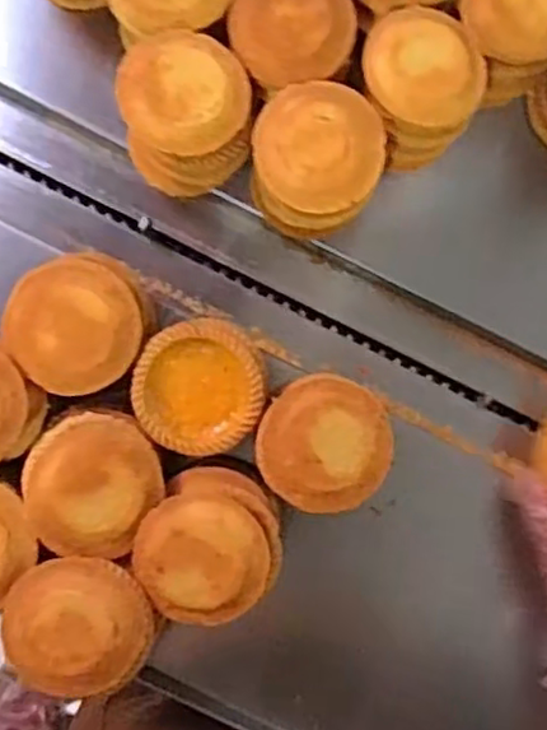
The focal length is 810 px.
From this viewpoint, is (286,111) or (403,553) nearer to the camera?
(286,111)

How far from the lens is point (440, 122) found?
18.30 inches

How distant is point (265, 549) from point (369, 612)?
0.42 meters

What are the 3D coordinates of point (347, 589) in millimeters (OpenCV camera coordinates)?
(79, 229, 830)

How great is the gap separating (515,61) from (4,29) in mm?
387

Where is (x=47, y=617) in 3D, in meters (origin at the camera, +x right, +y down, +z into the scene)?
(-0.114, 0.130, 0.438)

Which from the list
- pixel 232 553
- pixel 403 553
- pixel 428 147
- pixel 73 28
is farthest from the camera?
pixel 403 553

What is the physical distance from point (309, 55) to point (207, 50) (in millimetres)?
57

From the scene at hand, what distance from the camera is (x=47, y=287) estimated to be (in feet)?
1.51

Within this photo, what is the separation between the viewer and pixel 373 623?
0.82 metres

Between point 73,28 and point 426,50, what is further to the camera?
point 73,28

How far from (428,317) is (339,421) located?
162 millimetres

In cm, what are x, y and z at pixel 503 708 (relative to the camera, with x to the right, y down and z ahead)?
(16.7, 24.8, 57.4)

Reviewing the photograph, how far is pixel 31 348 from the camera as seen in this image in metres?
0.46

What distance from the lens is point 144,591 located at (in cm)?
44.5

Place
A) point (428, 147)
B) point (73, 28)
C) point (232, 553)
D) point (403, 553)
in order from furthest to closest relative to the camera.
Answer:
point (403, 553) > point (73, 28) > point (428, 147) > point (232, 553)

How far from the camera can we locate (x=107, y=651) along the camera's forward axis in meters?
0.44

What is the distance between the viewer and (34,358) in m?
0.46

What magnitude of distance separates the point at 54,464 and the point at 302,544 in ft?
1.43

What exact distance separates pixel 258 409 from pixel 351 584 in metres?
0.43

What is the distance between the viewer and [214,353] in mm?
462

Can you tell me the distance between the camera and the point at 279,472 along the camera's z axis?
1.464 feet
